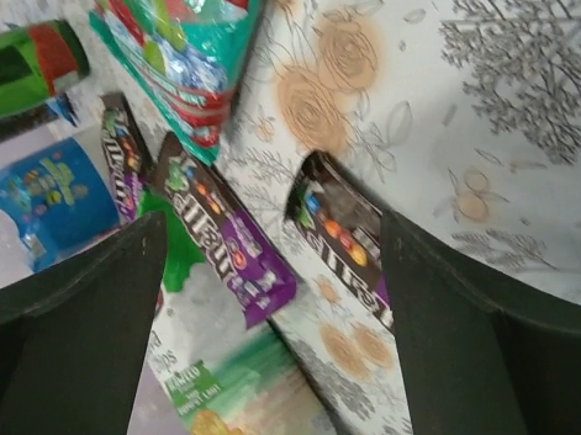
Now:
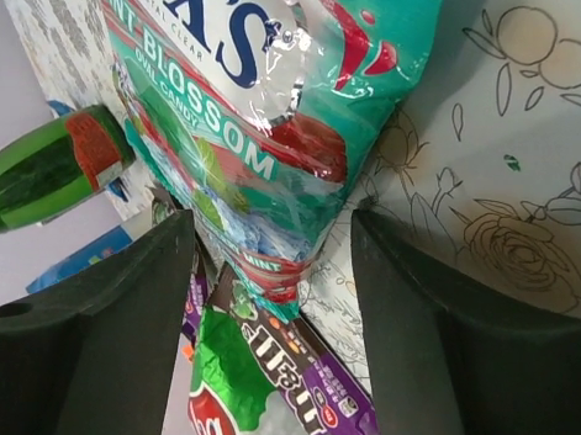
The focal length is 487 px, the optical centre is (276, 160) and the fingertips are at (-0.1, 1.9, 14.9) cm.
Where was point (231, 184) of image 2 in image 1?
[174, 22]
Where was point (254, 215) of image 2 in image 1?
[188, 48]
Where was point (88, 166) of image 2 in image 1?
[46, 71]
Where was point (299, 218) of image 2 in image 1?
[218, 45]
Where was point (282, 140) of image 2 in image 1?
out of view
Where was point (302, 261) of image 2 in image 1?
[222, 94]
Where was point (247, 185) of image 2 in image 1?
[185, 20]
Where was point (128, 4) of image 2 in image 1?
out of view
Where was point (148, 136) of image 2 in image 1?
[110, 9]
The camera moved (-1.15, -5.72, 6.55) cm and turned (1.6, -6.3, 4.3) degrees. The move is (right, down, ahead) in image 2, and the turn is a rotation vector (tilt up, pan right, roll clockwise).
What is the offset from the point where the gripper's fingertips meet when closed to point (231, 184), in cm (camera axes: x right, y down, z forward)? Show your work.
In image 1: (174, 22)
Lens distortion: small
With the camera's turn undone = (174, 22) rotated by (-1.6, 6.3, -4.3) degrees = (220, 45)
Disparity in y = 45 - 184 = -139 px
Pixels from centre = 45 - 160 = -115 px
Depth = (focal length * move down - pixels from centre * move ahead) / disparity = (487 * (-5.72) - (-115) * 6.55) / (-139) = (-2785.64 - (-753.25)) / (-139) = -2032.39 / (-139) = 14.6 cm
Right of the camera = (x - centre x) * depth / focal length = (231 - 276) * 14.6 / 487 = -1.3 cm
Down from the camera = (y - centre y) * depth / focal length = (184 - 160) * 14.6 / 487 = 0.7 cm
From the fingertips = (right, down, depth) - fingertips = (-1.3, 0.7, 14.6) - (-0.1, 1.9, 14.9) = (-1.2, -1.2, -0.3) cm
Is that point where the fingertips would close? maybe
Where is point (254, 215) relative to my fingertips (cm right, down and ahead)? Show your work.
In image 1: (188, 48)
Lens distortion: small
With the camera's turn undone = (188, 48) rotated by (-1.6, 6.3, -4.3) degrees = (235, 69)
Disparity in y = 69 - 215 = -146 px
Pixels from centre = 69 - 160 = -91 px
Depth = (focal length * move down - pixels from centre * move ahead) / disparity = (487 * (-5.72) - (-91) * 6.55) / (-146) = (-2785.64 - (-596.05)) / (-146) = -2189.59 / (-146) = 15.0 cm
Right of the camera = (x - centre x) * depth / focal length = (254 - 276) * 15.0 / 487 = -0.7 cm
Down from the camera = (y - centre y) * depth / focal length = (215 - 160) * 15.0 / 487 = 1.7 cm
From the fingertips = (right, down, depth) - fingertips = (-0.7, 1.7, 15.0) - (-0.1, 1.9, 14.9) = (-0.6, -0.2, 0.1) cm
Is that point where the fingertips would close? yes
